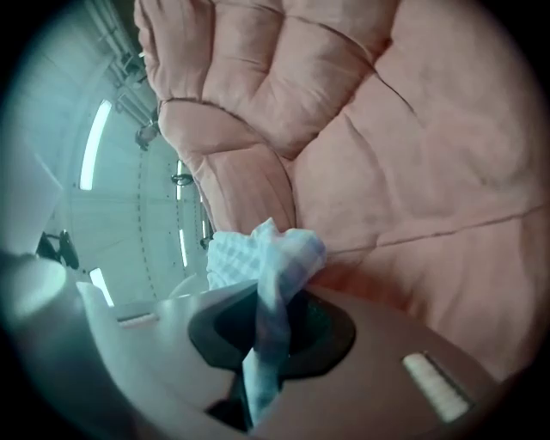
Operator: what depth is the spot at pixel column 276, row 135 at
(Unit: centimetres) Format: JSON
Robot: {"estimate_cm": 22.9}
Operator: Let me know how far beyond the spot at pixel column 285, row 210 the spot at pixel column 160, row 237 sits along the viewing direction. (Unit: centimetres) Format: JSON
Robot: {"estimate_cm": 235.1}
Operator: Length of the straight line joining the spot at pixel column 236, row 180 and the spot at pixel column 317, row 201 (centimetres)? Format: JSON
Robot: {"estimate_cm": 17.1}
